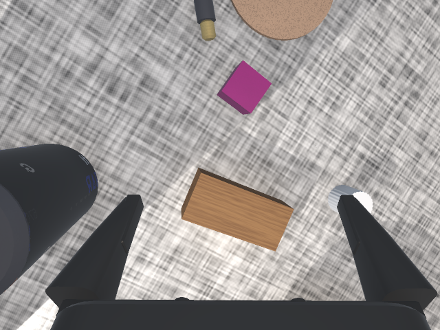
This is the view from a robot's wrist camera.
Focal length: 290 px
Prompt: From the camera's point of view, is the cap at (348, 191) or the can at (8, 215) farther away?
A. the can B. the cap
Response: B

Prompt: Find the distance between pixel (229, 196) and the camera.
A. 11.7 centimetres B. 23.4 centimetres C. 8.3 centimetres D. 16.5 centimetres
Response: B

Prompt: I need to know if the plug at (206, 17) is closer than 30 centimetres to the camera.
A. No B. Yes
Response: B

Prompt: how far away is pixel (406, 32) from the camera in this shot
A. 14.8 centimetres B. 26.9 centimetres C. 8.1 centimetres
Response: B

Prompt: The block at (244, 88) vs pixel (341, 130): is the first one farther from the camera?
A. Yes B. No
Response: B

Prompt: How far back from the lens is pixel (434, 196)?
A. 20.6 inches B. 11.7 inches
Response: B

